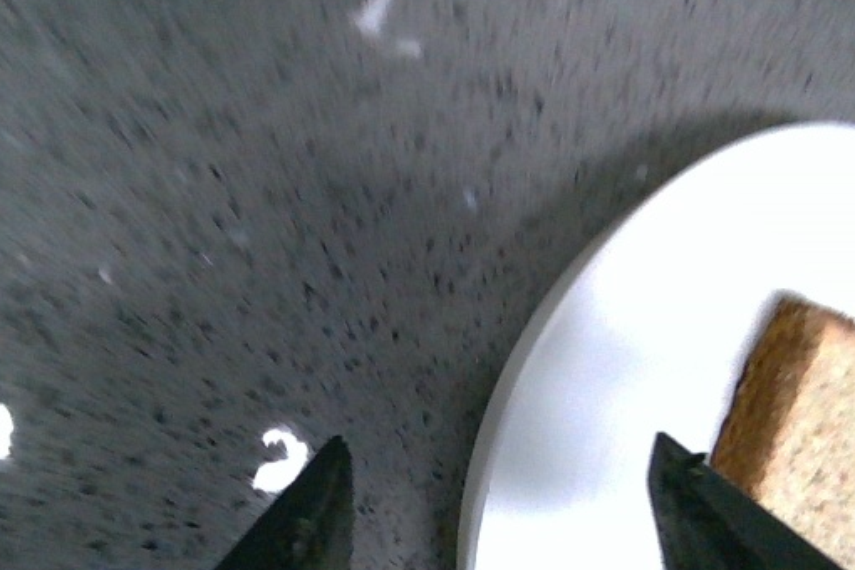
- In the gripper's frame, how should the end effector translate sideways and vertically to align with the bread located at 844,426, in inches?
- right 3.4 inches; down 1.1 inches
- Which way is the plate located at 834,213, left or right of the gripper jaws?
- right
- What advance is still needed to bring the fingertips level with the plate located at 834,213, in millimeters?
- ~87 millimeters
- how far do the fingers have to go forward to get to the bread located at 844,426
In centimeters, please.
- ~4.4 centimeters
